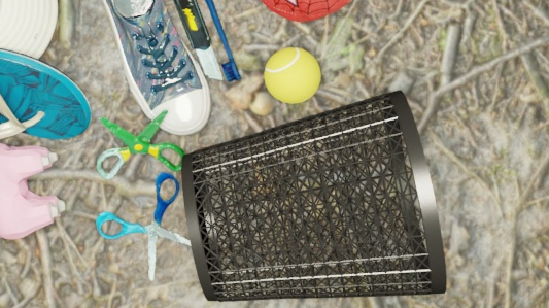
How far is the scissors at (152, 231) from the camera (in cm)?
111.8
